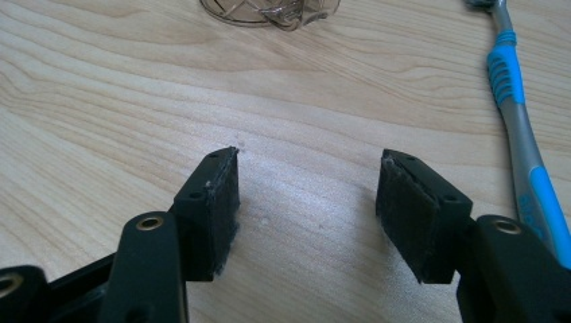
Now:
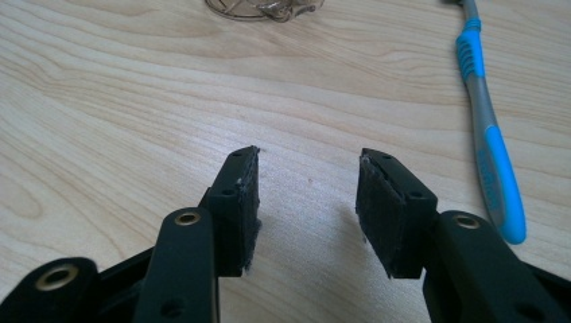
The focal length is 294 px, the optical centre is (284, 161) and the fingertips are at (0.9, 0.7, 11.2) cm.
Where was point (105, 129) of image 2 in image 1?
[79, 157]
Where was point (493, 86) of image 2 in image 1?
[531, 112]
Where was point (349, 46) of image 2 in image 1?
[365, 60]
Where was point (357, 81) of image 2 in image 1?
[374, 102]
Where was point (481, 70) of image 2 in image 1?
[520, 95]
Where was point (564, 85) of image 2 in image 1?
out of view
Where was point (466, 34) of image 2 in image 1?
[500, 49]
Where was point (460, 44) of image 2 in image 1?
[493, 61]
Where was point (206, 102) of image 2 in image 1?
[199, 125]
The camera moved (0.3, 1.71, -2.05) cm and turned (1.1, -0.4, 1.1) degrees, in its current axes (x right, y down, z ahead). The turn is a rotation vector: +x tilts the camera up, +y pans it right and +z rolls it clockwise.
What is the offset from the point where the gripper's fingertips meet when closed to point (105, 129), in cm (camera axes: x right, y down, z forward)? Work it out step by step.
In image 1: (79, 157)
Lens distortion: small
Corrected for the turn = (79, 157) rotated by (-1.1, 0.4, -1.1) degrees = (82, 167)
Shift in y = 167 − 129 = 38 px
Pixels from centre = 167 − 161 = 6 px
Depth = (focal length × move down − pixels from centre × move ahead) ÷ shift = (294 × 1.71 − 6 × (-2.05)) ÷ 38 = (502.74 − (-12.3)) ÷ 38 = 515.04 ÷ 38 = 13.6 cm
Right of the camera = (x − centre x) × depth ÷ focal length = (105 − 284) × 13.6 ÷ 294 = -8.3 cm
Down from the camera = (y − centre y) × depth ÷ focal length = (129 − 161) × 13.6 ÷ 294 = -1.5 cm
Offset = (right, down, depth) − fingertips = (-8.3, -1.5, 13.6) − (0.9, 0.7, 11.2) = (-9.2, -2.2, 2.4) cm
Would closing now pinch that exact spot? no
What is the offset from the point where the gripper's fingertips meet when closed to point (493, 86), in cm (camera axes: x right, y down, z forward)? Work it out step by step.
In image 1: (531, 112)
Lens distortion: small
Corrected for the turn = (531, 112) rotated by (-1.1, 0.4, -1.1) degrees = (533, 113)
Shift in x = 533 − 493 = 40 px
Pixels from centre = 533 − 284 = 249 px
Depth = (focal length × move right − pixels from centre × move ahead) ÷ shift = (294 × 0.3 − 249 × (-2.05)) ÷ 40 = (88.2 − (-510.45)) ÷ 40 = 598.65 ÷ 40 = 15.0 cm
Right of the camera = (x − centre x) × depth ÷ focal length = (493 − 284) × 15.0 ÷ 294 = 10.7 cm
Down from the camera = (y − centre y) × depth ÷ focal length = (86 − 161) × 15.0 ÷ 294 = -3.8 cm
Offset = (right, down, depth) − fingertips = (10.7, -3.8, 15.0) − (0.9, 0.7, 11.2) = (9.8, -4.5, 3.8) cm
Would closing now pinch that exact spot? no
